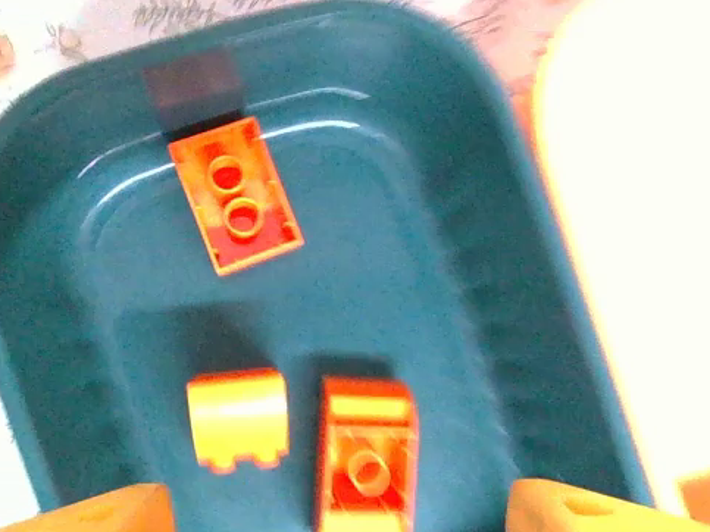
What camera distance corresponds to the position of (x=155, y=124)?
0.637ft

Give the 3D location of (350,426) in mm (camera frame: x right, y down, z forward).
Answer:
(-2, 57, 201)

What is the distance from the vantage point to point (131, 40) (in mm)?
223

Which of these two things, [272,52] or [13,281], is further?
[272,52]

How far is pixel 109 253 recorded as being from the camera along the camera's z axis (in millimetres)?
208

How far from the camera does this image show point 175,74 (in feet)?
0.553

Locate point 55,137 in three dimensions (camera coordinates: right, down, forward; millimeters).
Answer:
(-88, -38, 166)

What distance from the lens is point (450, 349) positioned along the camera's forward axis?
0.758ft

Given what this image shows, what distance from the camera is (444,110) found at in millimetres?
202

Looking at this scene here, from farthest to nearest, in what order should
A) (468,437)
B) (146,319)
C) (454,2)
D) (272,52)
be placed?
(454,2) → (468,437) → (146,319) → (272,52)

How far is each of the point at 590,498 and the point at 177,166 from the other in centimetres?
16.6

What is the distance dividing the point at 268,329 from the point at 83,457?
79 millimetres

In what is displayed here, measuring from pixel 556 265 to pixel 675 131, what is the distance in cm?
13.0

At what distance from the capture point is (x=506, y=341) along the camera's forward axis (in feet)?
0.713

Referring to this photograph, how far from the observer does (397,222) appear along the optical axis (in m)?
0.232

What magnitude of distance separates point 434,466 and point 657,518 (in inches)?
6.21

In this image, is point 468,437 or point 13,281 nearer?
point 13,281

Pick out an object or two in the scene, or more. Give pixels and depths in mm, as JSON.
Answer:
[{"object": "orange studded plastic brick", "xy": [234, 197], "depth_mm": 203}, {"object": "dark teal rounded plastic bin", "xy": [16, 312], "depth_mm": 154}]
